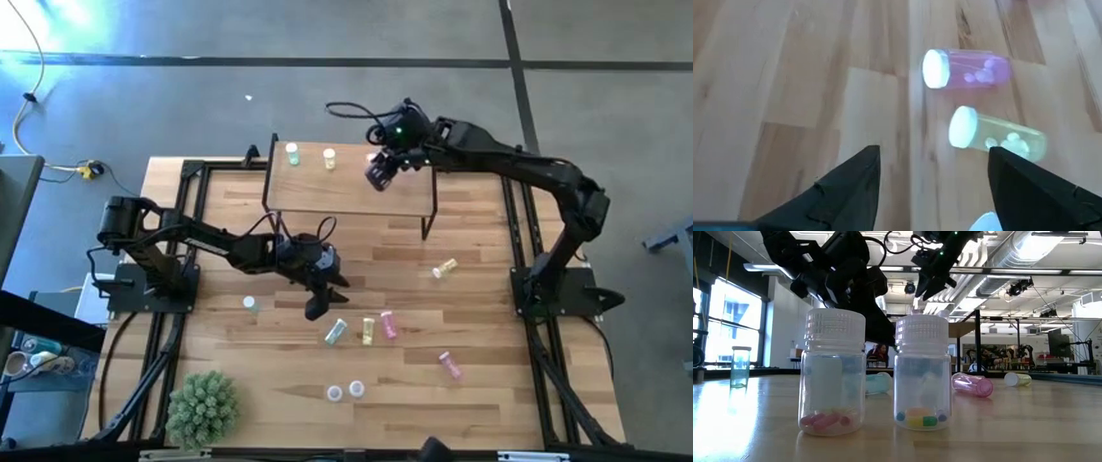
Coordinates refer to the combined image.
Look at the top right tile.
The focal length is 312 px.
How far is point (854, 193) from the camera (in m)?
0.07
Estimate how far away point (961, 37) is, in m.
0.26
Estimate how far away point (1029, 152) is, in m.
0.21
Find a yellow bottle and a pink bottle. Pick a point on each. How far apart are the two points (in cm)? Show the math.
Yellow bottle: at (996, 133), depth ≈ 20.1 cm
Pink bottle: at (965, 68), depth ≈ 21.6 cm
Offset across the image ≈ 4.7 cm
Depth offset = 21.6 - 20.1 = 1.5 cm
Straight-line distance = √(offset across the image² + depth offset²) = √(4.7² + 1.5²) = 4.9 cm
